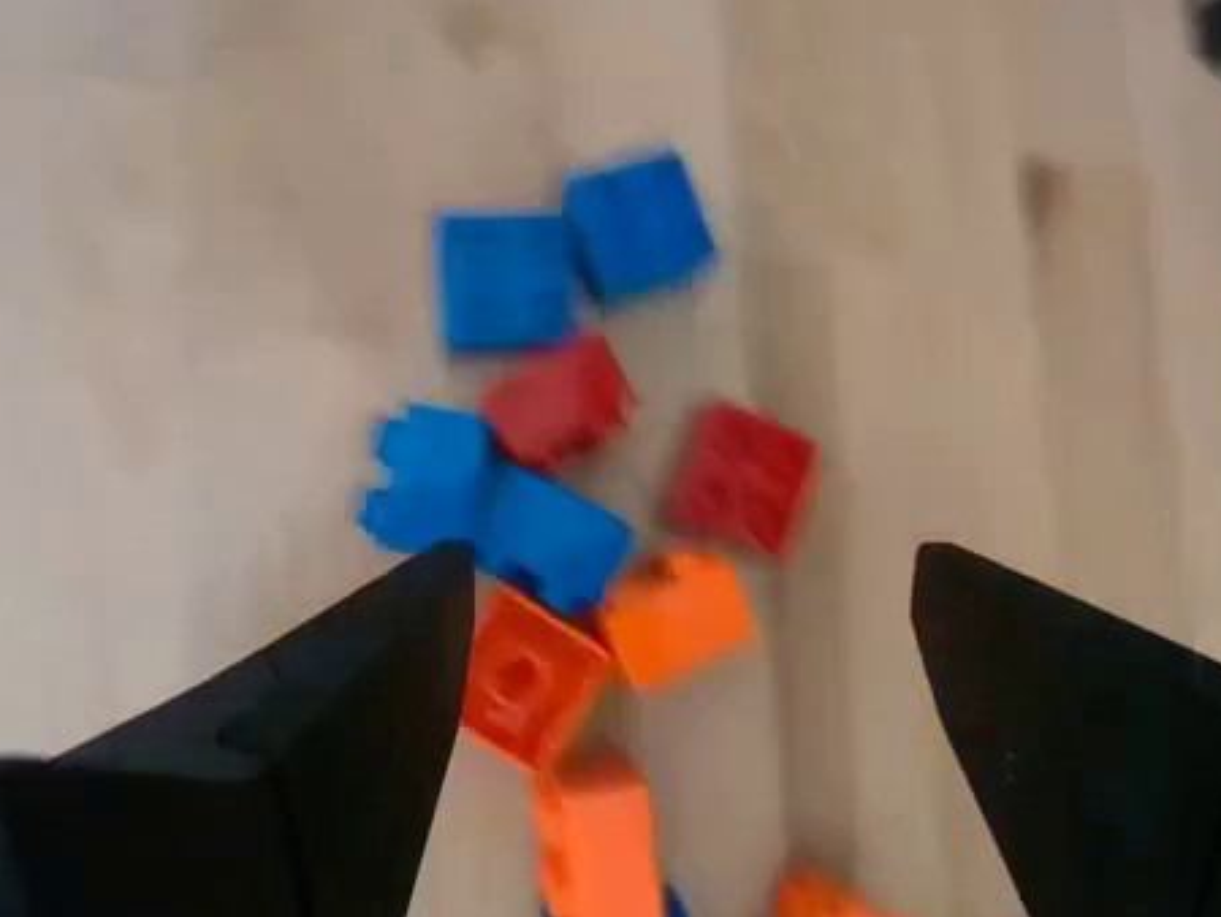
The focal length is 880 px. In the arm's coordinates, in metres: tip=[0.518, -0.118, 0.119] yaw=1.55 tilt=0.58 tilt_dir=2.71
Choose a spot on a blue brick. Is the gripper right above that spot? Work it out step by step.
Blue brick: pixel (554, 543)
Spot straight below the gripper: (544, 597)
Error right in the picture ~ 0.002 m
Error up in the picture ~ 0.013 m
Picture right, in the arm's axes = (cos(yaw), sin(yaw)) = (cos(1.55), sin(1.55)) = (0.021, 1.000)
Picture up, in the arm's axes = (-sin(yaw), cos(yaw)) = (-1.000, 0.021)
Move = error right * picture right + error up * picture up = 0.002 * (0.021, 1.000) + 0.013 * (-1.000, 0.021) = (-0.013, 0.002) m
Goal = tip + move = (0.518, -0.118) + (-0.013, 0.002) = (0.505, -0.116) m
Distance to move = sqrt((-0.013)**2 + 0.002**2) = 0.013 m
Lined up (within 0.02 m)? 0.013 < 0.02, so yes
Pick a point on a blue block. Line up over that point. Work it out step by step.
Blue block: pixel (633, 204)
Spot straight below the gripper: (544, 597)
Error right in the picture ~ 0.021 m
Error up in the picture ~ 0.101 m
Picture right, in the arm's axes = (cos(yaw), sin(yaw)) = (cos(1.55), sin(1.55)) = (0.021, 1.000)
Picture up, in the arm's axes = (-sin(yaw), cos(yaw)) = (-1.000, 0.021)
Move = error right * picture right + error up * picture up = 0.021 * (0.021, 1.000) + 0.101 * (-1.000, 0.021) = (-0.101, 0.023) m
Goal = tip + move = (0.518, -0.118) + (-0.101, 0.023) = (0.417, -0.095) m
Distance to move = sqrt((-0.101)**2 + 0.023**2) = 0.104 m
Lined up already (within 0.02 m)? 0.104 >= 0.02, so no
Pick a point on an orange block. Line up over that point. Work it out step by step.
Orange block: pixel (674, 619)
Spot straight below the gripper: (544, 597)
Error right in the picture ~ 0.032 m
Error up in the picture ~ -0.005 m
Picture right, in the arm's axes = (cos(yaw), sin(yaw)) = (cos(1.55), sin(1.55)) = (0.021, 1.000)
Picture up, in the arm's axes = (-sin(yaw), cos(yaw)) = (-1.000, 0.021)
Move = error right * picture right + error up * picture up = 0.032 * (0.021, 1.000) + (-0.005) * (-1.000, 0.021) = (0.006, 0.032) m
Goal = tip + move = (0.518, -0.118) + (0.006, 0.032) = (0.524, -0.086) m
Distance to move = sqrt(0.006**2 + 0.032**2) = 0.033 m
Lined up already (within 0.02 m)? 0.033 >= 0.02, so no
